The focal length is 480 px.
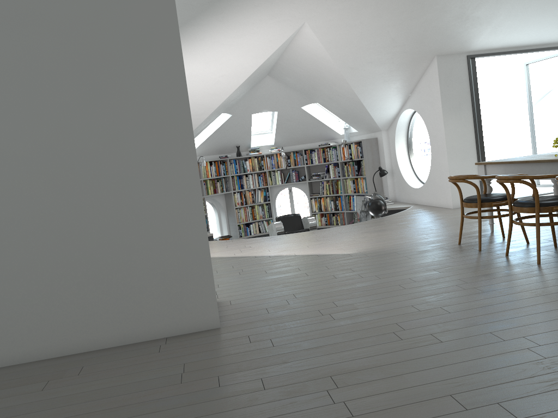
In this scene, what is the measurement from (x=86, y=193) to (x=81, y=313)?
2.59 feet

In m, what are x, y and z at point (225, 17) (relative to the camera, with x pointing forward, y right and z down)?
(5.96, -0.66, -2.18)

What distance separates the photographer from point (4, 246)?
3074 mm

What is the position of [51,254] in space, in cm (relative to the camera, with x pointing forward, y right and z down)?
(312, -147, 39)

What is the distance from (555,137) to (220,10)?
83.0 feet

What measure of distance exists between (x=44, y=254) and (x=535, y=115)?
28.4 m

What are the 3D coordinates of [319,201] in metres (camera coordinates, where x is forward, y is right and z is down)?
(11.44, 0.95, 0.16)

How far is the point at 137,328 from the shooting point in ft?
10.6

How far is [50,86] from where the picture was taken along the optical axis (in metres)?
3.08

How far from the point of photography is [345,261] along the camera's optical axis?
490 cm

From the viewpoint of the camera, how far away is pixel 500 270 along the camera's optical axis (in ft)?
12.6

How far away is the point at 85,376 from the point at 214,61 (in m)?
4.91

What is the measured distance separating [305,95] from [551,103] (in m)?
21.5

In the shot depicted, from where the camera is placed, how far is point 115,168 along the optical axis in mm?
3170

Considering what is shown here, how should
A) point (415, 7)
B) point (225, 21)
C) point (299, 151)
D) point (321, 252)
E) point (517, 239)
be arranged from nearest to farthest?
point (517, 239) < point (321, 252) < point (225, 21) < point (415, 7) < point (299, 151)

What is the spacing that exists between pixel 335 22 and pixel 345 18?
0.13m

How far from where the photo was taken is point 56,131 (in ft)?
10.2

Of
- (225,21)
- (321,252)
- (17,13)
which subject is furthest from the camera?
(225,21)

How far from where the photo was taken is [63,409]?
238 centimetres

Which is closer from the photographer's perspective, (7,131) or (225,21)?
(7,131)

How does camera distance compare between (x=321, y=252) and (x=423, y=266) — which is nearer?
(x=423, y=266)

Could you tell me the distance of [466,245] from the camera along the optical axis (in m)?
4.94

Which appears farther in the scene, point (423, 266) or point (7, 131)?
point (423, 266)
